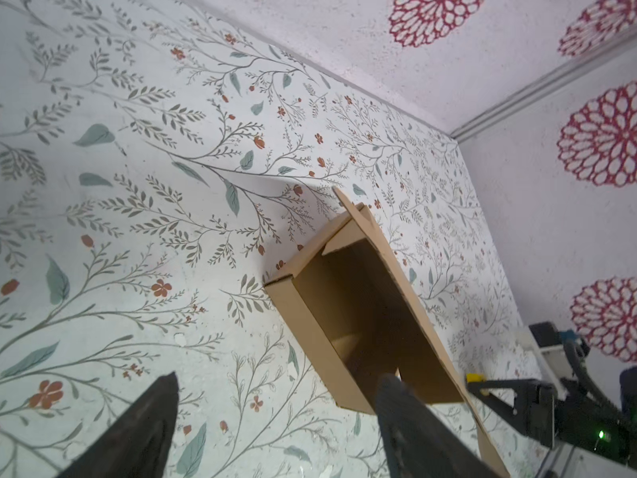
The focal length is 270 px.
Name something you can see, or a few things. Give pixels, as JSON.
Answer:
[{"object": "lid", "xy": [413, 309]}]

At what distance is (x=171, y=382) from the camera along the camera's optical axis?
0.281ft

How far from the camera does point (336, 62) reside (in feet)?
1.57

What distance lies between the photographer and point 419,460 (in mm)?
75

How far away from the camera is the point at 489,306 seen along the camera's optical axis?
60.1cm

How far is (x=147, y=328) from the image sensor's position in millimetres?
186

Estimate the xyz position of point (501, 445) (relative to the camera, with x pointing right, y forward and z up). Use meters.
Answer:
(0.293, 0.488, -0.316)

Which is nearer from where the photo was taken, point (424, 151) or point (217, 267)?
point (217, 267)

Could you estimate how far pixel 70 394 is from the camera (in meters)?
0.15

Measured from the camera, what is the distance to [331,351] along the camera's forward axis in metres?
0.25

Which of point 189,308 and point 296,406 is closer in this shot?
point 189,308

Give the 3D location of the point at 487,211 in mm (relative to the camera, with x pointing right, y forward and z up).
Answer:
(483, 859, 75)

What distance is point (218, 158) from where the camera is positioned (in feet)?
0.87

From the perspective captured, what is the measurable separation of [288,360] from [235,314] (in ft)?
0.23

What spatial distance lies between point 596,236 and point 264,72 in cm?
81.4

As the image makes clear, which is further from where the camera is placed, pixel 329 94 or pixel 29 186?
pixel 329 94

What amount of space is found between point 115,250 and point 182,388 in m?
0.11

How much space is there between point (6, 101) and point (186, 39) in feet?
0.60
